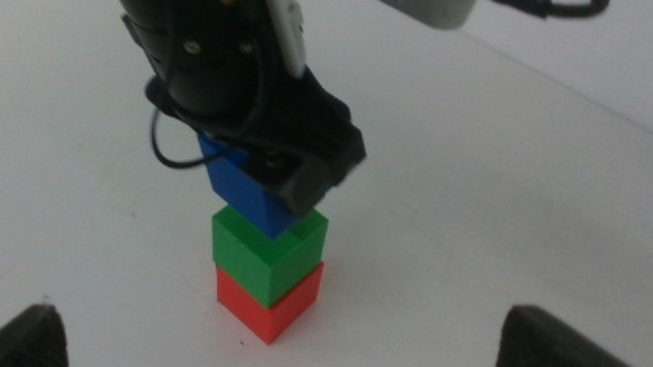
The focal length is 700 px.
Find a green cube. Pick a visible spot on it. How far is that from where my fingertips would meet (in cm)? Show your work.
Where the fingertips would meet: pixel (276, 365), depth ≈ 11.9 cm
Green cube: pixel (266, 264), depth ≈ 40.0 cm
Forward = object depth − fingertip depth = 40.0 − 11.9 = 28.1 cm
Right of the fingertips ≈ 1.1 cm
Down from the fingertips ≈ 1.8 cm
Total distance = √(forward² + right² + down²) = √(28.1² + 1.1² + 1.8²) = 28.2 cm
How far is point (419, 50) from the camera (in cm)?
68.5
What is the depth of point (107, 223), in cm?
53.3
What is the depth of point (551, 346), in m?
0.100
